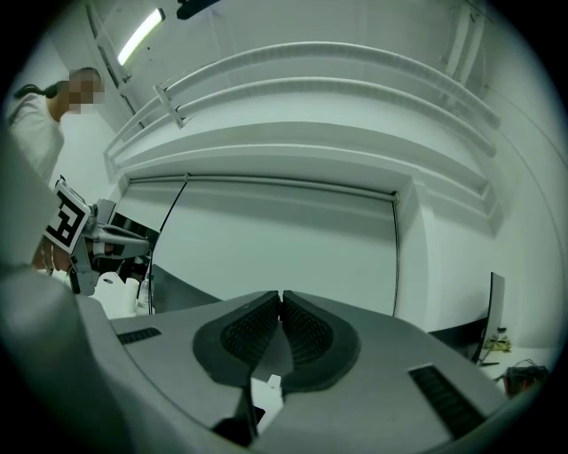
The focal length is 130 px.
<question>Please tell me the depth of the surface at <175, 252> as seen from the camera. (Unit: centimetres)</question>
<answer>approximately 82.4 cm</answer>
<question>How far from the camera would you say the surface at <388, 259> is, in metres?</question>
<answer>approximately 0.626 m</answer>
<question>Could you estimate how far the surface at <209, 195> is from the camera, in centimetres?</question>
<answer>approximately 98.0 cm</answer>
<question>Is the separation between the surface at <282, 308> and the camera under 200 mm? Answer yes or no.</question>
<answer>yes</answer>
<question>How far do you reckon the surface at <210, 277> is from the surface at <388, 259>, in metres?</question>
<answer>approximately 1.026 m</answer>
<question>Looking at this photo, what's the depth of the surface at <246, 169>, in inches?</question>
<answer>approximately 36.5 in</answer>
